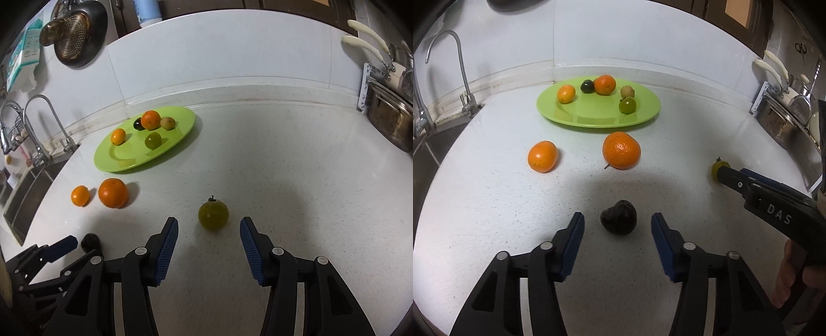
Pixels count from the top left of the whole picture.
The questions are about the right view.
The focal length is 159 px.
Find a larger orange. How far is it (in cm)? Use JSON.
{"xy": [621, 150], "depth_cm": 14.9}
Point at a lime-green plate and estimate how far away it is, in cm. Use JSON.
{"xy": [593, 119], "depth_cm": 21.6}
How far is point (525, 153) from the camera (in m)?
0.17
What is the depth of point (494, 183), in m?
0.14
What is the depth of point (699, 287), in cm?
4.6
